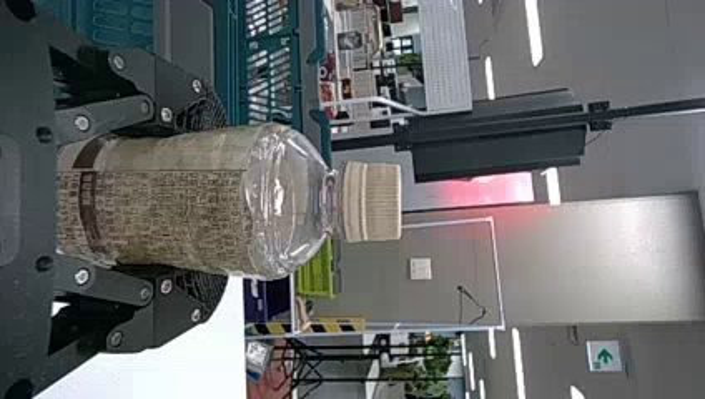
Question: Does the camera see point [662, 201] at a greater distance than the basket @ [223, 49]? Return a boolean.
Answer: True

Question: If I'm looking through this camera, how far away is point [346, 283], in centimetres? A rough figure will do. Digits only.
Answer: 225

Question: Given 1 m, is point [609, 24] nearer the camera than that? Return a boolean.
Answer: False

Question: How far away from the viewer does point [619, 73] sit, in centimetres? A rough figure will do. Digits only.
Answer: 273

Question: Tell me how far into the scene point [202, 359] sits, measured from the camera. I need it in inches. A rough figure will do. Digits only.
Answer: 25

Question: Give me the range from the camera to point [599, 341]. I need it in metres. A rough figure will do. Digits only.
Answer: 2.70

